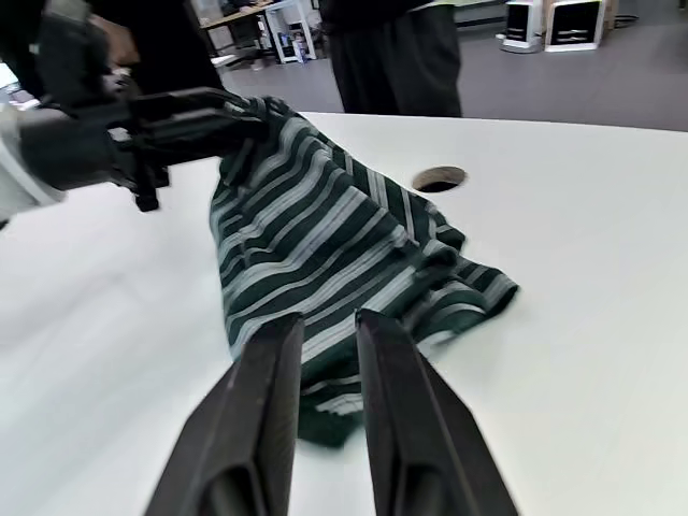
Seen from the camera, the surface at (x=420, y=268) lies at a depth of 8.7 in.
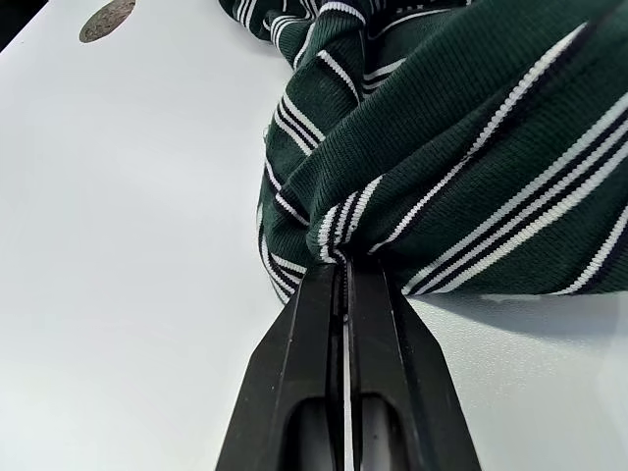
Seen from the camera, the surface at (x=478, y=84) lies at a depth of 2.5 in.
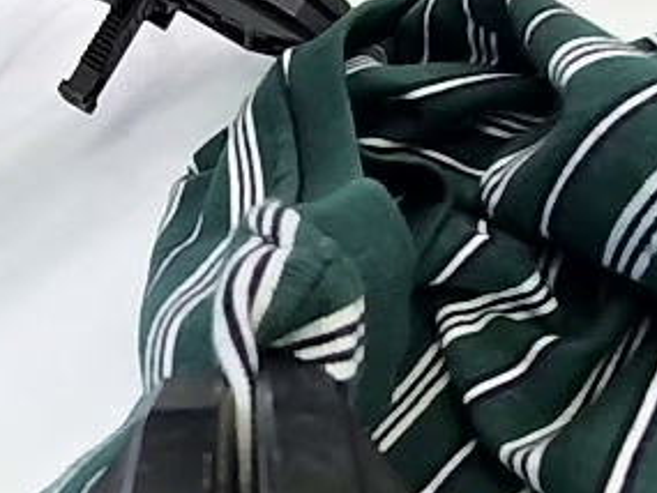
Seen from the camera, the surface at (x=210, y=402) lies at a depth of 3.1 in.
